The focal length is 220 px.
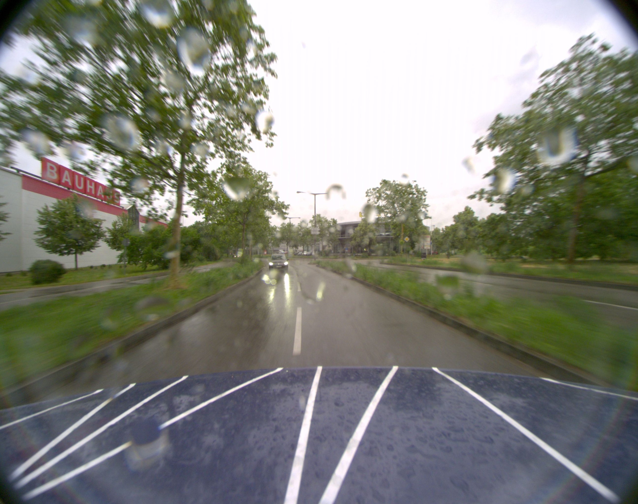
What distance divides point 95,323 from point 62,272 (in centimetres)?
1246

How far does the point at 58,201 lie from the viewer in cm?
2409

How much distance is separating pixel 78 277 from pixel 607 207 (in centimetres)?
4190

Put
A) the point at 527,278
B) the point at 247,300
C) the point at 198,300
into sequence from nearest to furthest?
the point at 198,300 < the point at 247,300 < the point at 527,278

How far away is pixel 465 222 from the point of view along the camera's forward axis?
1755 inches

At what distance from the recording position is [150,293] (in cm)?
862

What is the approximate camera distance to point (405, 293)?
6986mm

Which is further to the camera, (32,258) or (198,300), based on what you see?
(32,258)

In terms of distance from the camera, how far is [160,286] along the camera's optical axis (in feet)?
30.3

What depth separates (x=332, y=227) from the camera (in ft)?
191

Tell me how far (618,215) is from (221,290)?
2937 centimetres

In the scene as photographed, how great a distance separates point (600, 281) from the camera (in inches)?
342

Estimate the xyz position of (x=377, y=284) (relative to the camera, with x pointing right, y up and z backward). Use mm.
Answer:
(2284, -1211, -8967)

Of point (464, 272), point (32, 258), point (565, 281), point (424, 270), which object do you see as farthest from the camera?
point (32, 258)

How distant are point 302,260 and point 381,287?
1467 inches

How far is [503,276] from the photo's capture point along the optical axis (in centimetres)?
1213

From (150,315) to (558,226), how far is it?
1287 inches

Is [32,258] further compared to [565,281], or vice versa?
[32,258]

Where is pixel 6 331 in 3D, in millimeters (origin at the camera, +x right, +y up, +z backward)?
(-5915, -1449, -4220)

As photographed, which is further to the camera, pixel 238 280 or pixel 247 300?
pixel 238 280

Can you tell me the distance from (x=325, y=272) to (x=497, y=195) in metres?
13.0

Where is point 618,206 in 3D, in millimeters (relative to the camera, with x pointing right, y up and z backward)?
(23005, 3670, -17267)

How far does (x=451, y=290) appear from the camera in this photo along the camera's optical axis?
238 inches
